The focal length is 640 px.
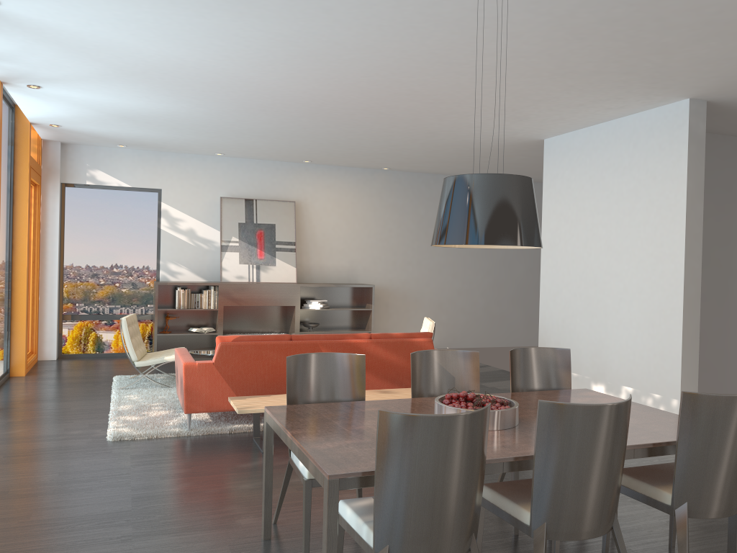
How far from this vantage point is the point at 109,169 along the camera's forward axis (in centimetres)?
956

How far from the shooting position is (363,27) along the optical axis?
445 centimetres

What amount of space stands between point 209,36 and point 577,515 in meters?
3.99

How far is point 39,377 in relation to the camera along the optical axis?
7853mm

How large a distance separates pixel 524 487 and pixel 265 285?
7189 mm

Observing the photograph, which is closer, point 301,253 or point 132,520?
point 132,520

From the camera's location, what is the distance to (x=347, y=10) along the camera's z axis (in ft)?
13.6

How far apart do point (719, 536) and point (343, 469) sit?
99.2 inches

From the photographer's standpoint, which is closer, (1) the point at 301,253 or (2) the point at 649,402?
(2) the point at 649,402

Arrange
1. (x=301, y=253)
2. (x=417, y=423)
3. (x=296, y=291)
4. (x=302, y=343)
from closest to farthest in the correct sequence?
(x=417, y=423), (x=302, y=343), (x=296, y=291), (x=301, y=253)

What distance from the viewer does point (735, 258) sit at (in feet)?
25.4

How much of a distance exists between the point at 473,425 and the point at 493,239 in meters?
0.99

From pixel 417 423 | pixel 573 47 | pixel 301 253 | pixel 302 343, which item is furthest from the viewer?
pixel 301 253

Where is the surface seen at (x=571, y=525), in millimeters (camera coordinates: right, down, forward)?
(827, 1041, 2606)

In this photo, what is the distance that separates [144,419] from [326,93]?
11.5 feet

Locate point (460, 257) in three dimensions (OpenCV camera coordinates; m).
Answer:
(1.69, -0.25, 11.70)

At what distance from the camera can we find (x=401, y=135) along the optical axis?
810cm

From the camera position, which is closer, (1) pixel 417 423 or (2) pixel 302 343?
(1) pixel 417 423

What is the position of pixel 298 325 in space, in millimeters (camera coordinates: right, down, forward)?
(-1092, 843, 9936)

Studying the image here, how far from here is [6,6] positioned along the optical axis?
4.23 m

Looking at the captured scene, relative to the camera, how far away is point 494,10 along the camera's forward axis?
161 inches

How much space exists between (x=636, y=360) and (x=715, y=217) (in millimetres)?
2291

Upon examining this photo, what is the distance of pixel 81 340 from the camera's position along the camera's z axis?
954 centimetres
